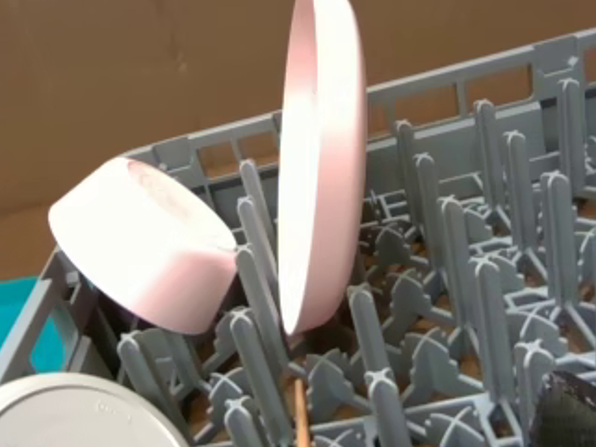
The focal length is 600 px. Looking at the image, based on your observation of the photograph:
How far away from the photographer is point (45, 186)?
26.30 inches

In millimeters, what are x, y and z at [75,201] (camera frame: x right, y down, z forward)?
(-123, -12, 323)

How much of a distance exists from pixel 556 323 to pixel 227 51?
0.39m

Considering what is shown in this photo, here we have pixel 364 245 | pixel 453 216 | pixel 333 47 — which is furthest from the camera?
pixel 364 245

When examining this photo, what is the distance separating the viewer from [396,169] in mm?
461

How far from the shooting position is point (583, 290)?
0.35 m

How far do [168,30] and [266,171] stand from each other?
20.8cm

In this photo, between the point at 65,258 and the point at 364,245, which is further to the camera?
the point at 364,245

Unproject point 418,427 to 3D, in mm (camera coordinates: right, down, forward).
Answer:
(55, 94, 291)

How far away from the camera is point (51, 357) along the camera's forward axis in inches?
16.59

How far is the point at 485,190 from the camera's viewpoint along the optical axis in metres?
0.42

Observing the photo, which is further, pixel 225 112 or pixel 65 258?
pixel 225 112

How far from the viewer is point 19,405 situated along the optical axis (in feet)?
0.65

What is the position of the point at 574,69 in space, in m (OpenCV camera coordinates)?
(0.191, -0.107, 0.429)

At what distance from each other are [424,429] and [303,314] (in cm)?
8.3

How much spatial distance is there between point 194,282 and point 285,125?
0.13 meters

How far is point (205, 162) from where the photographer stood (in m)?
0.47

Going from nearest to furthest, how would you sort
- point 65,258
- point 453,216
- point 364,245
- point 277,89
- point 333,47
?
point 333,47 → point 453,216 → point 65,258 → point 364,245 → point 277,89

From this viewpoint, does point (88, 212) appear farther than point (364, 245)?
No

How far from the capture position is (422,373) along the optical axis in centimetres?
31.1

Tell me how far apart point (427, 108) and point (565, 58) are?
9.8 cm

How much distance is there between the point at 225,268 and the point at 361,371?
9.2cm

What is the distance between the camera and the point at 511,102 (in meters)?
0.46
